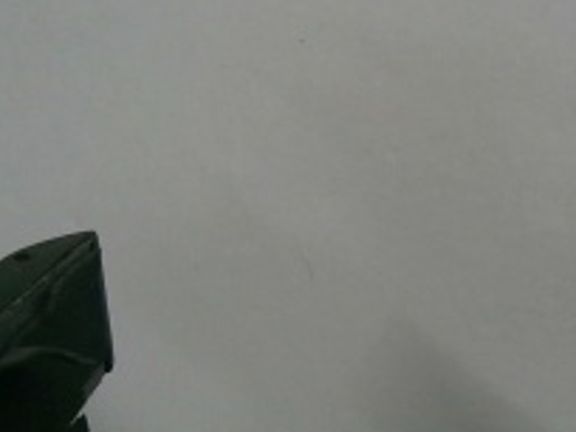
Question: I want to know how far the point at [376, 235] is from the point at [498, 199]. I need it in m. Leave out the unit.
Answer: 0.036

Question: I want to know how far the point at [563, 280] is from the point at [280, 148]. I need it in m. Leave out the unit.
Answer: 0.087

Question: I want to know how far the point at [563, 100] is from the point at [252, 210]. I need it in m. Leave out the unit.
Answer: 0.099

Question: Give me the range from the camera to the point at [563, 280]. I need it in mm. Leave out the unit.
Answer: 154

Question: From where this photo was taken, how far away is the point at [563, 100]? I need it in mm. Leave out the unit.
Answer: 179

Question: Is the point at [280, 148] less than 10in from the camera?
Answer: Yes

